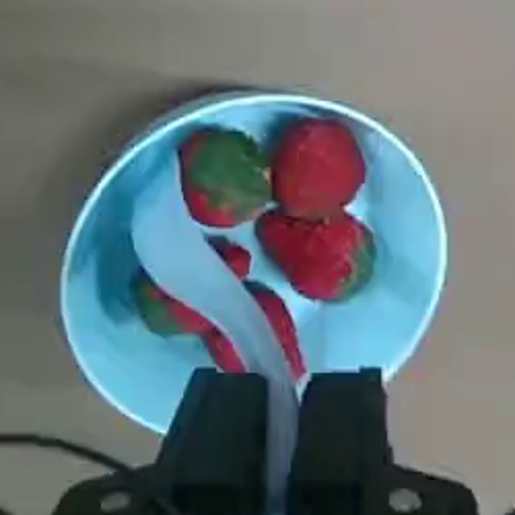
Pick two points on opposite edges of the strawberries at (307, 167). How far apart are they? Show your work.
Real size ≈ 2.9 cm
Opposite edges: (272, 167), (365, 167)
Apparent size = 365 − 272 = 93 px
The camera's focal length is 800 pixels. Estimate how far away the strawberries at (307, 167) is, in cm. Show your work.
Depth = focal length × real size ÷ apparent size = 800 × 2.9 ÷ 93 = 24.9 cm
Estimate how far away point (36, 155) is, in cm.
25.5
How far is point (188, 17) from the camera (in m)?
0.26
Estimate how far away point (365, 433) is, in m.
0.12
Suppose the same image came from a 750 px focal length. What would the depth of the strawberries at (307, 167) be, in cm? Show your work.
Depth = focal length × real size ÷ apparent size = 750 × 2.9 ÷ 93 = 23.4 cm
